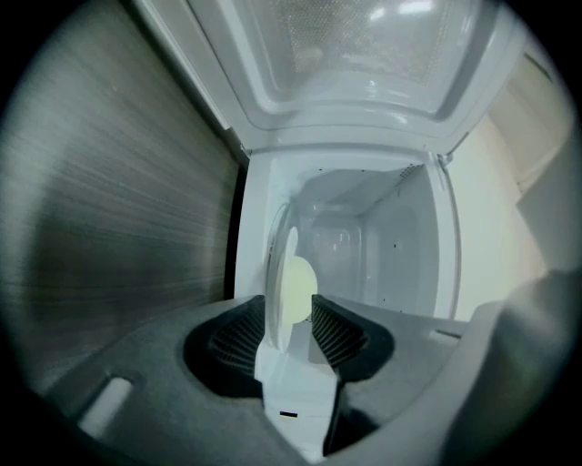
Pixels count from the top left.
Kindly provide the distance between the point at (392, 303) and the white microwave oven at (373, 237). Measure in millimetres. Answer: 157
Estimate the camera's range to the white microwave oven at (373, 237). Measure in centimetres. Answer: 30.2
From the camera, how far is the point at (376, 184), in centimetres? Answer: 19.3
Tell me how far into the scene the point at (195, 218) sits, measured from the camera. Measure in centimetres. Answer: 9.8
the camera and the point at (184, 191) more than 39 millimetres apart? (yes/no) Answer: Yes.
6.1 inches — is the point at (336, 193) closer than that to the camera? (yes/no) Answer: No.
